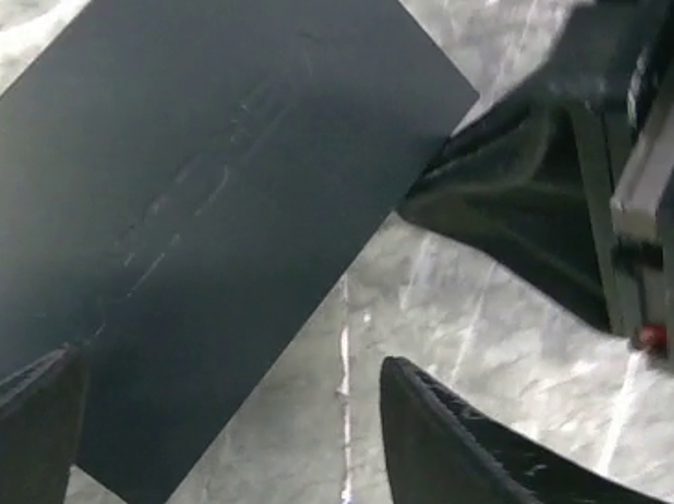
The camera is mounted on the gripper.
Which one is less deep in the scene, the point at <60, 128> or the point at <632, 48>?
1. the point at <60, 128>
2. the point at <632, 48>
2.

Depth estimate for the point at <274, 357>, please.
1. 34 mm
2. 111 mm
3. 61 mm
4. 202 mm
4.

What's the range from the camera to the point at <61, 468>?
1. 72 mm
2. 128 mm
2.

The point at <261, 486> or the point at <650, 412>: which one is nearer the camera?
1. the point at <261, 486>
2. the point at <650, 412>
1.

Let me check the distance from the point at <61, 468> to the point at <650, 412>.
1. 348 mm
2. 699 mm
3. 493 mm
4. 246 mm
4.

